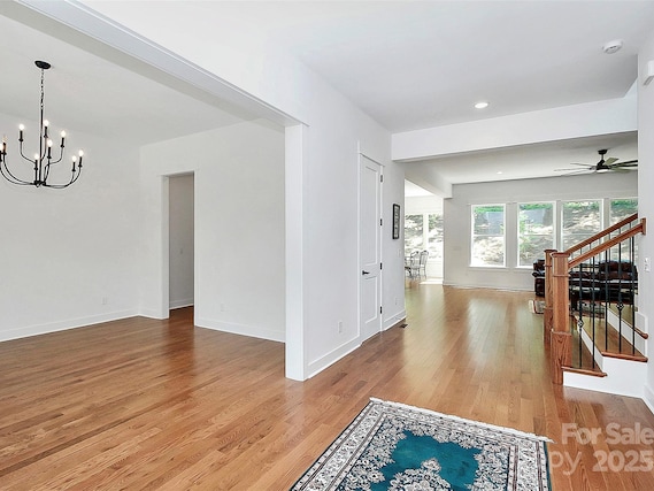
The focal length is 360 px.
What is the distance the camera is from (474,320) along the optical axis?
19.3 feet

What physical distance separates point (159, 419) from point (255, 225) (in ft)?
9.11

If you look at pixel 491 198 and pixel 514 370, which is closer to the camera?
pixel 514 370

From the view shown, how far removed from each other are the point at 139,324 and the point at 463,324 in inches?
191

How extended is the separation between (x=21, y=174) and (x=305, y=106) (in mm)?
4007

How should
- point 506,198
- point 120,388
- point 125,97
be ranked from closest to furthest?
1. point 120,388
2. point 125,97
3. point 506,198

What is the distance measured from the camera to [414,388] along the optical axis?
10.3ft

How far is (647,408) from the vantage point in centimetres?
278

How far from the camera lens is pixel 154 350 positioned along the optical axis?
4102mm

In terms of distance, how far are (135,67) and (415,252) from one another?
10867mm

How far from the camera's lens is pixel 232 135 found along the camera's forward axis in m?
5.00

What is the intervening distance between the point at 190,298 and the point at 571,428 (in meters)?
6.13

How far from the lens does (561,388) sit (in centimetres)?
315

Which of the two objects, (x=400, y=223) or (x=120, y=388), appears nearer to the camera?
(x=120, y=388)

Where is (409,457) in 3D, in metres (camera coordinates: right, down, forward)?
(0.48, 1.22, 2.11)

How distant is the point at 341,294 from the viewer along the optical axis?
3977 millimetres

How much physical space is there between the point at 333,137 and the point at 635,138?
193 inches

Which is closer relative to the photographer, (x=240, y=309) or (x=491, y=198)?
(x=240, y=309)

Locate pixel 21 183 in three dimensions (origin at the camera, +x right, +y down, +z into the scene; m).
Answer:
(-3.97, -0.80, 4.54)

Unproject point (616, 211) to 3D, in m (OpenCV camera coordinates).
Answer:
(6.62, -0.79, 8.57)

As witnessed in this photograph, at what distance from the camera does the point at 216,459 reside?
2.06 metres

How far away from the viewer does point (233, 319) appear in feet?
16.4

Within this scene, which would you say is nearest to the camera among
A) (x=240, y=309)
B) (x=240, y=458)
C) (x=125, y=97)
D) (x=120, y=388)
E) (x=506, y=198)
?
(x=240, y=458)
